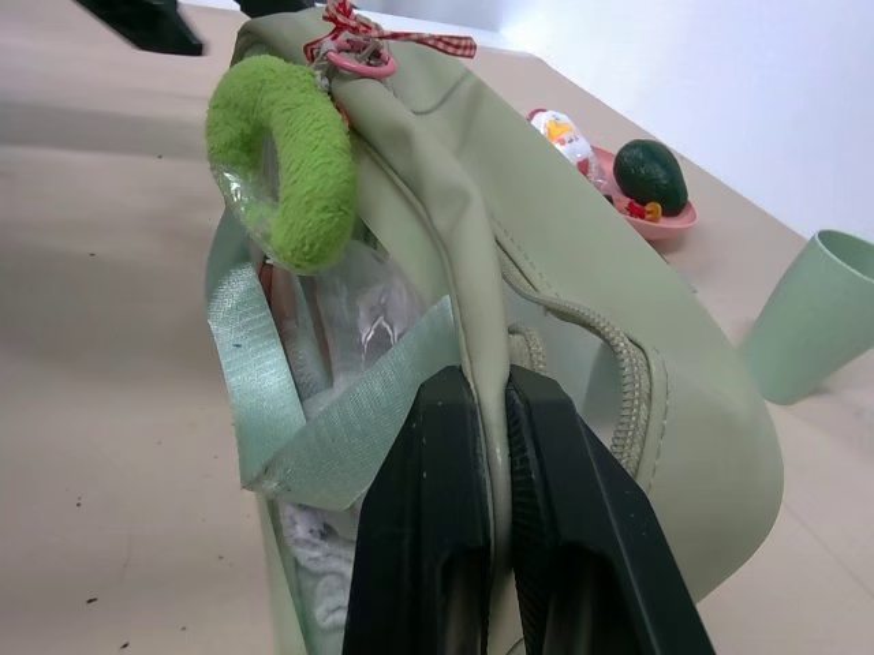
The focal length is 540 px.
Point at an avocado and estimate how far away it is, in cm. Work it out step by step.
Position in the image: (647, 173)
Endpoints: (615, 156), (687, 192)
Apparent size = sqrt((687 - 615)**2 + (192 - 156)**2) = 80 px
Actual size ~ 8.0 cm
Distance = focal length * actual size / apparent size = 540 * 8.0 / 80 = 54.0 cm
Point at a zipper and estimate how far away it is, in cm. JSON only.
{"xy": [630, 435], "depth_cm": 9.3}
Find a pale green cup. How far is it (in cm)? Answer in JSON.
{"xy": [814, 324], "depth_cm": 33.2}
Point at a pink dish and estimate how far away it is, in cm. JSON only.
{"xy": [672, 225], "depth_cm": 48.4}
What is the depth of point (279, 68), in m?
0.14
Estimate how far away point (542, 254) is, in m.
0.12
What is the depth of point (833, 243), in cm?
35.0
